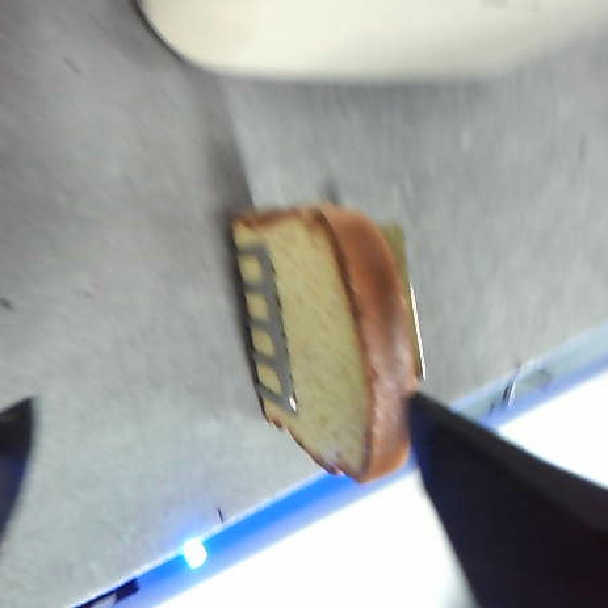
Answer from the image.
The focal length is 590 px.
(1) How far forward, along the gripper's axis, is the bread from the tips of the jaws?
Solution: 10.3 centimetres forward.
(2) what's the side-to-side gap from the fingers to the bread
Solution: Around 4.1 centimetres to the right.
